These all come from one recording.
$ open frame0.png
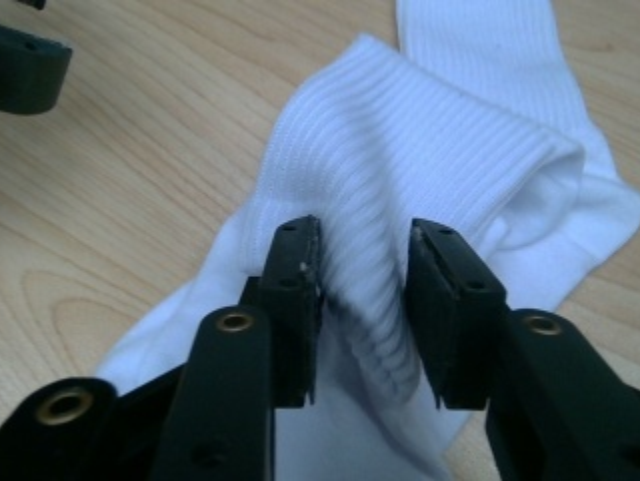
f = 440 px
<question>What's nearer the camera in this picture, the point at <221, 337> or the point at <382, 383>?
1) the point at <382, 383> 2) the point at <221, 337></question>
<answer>2</answer>
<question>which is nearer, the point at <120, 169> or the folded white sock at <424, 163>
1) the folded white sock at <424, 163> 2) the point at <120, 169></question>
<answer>1</answer>
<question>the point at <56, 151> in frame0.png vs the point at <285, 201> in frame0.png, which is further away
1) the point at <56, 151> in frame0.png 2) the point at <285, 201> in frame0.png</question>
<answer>1</answer>
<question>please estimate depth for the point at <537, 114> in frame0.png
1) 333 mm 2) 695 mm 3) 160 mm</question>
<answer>3</answer>
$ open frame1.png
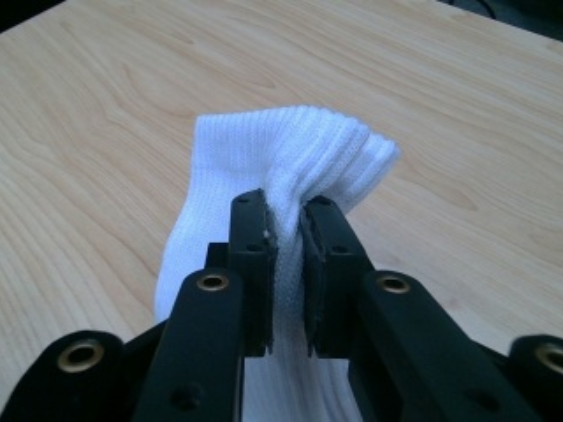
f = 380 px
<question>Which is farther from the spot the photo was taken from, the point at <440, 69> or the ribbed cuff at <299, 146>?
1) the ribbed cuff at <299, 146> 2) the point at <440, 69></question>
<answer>2</answer>
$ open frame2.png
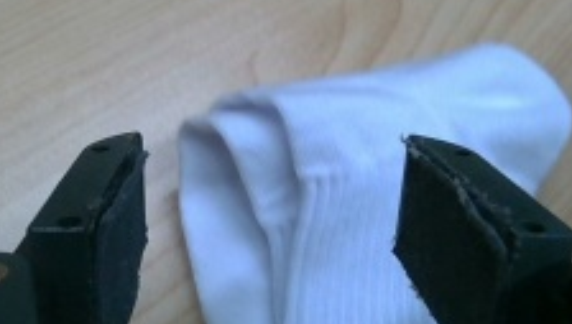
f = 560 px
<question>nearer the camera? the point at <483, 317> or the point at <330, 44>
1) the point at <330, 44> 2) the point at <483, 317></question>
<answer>2</answer>
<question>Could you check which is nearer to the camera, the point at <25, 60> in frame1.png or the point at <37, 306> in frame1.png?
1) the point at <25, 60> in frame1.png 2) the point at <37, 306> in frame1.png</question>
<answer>2</answer>
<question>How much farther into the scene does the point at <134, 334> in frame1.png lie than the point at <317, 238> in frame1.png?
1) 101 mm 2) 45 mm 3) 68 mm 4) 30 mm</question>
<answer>1</answer>
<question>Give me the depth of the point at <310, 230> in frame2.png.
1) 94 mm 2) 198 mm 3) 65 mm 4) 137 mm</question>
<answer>4</answer>
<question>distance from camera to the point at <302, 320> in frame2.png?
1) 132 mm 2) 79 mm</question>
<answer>1</answer>
